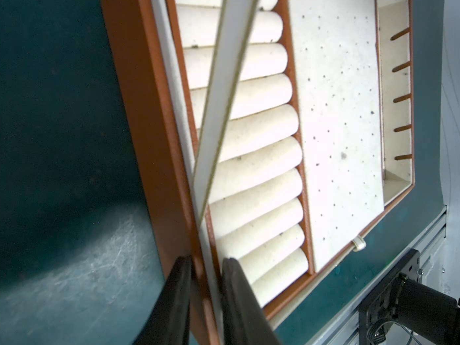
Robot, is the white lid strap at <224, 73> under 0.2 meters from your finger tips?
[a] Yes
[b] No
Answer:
a
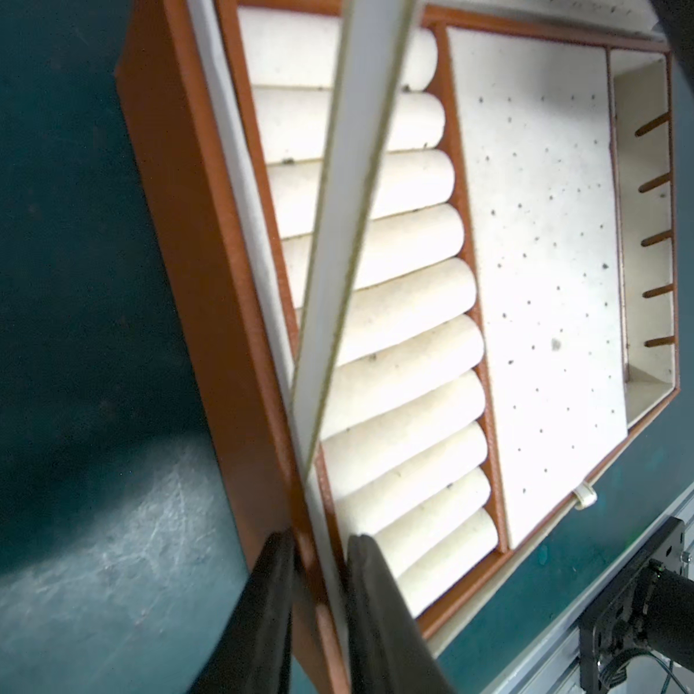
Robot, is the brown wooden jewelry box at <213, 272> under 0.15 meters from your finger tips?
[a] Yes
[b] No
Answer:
a
